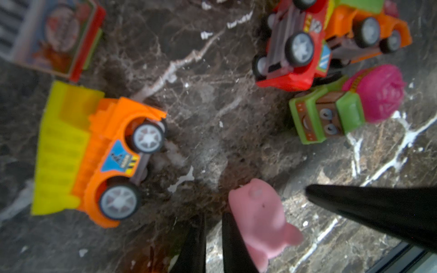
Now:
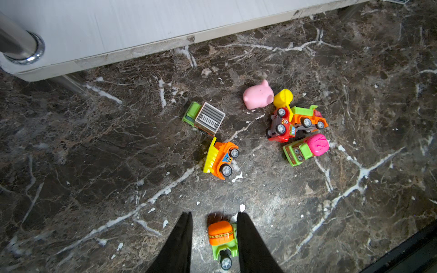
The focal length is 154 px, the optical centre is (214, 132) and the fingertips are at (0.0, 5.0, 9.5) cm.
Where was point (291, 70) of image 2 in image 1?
out of view
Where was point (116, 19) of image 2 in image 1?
out of view
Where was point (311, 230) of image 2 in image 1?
[316, 240]
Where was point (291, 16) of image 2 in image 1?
out of view
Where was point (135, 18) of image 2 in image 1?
out of view
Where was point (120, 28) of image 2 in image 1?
out of view
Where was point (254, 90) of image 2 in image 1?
out of view
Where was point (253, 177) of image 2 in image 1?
[219, 174]
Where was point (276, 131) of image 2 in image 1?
[287, 57]
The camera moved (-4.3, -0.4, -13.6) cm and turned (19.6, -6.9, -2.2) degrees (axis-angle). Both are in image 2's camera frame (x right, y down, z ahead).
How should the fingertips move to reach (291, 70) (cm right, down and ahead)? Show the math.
Match in image 1: out of view, so can't triangulate
Estimated depth ≈ 25.5 cm
Right of the camera ≈ 12.8 cm
Down from the camera ≈ -9.7 cm
Offset = (right, down, depth) - fingertips = (12.8, -9.7, 25.5) - (0.0, 5.0, 9.5) = (12.8, -14.7, 16.0) cm
Between the fingers? no
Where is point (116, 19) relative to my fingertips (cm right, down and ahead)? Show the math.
Match in image 1: out of view, so can't triangulate
Estimated depth ≈ 15.3 cm
Right of the camera ≈ -9.8 cm
Down from the camera ≈ -10.6 cm
Offset = (right, down, depth) - fingertips = (-9.8, -10.6, 15.3) - (0.0, 5.0, 9.5) = (-9.8, -15.6, 5.8) cm
Between the fingers? no
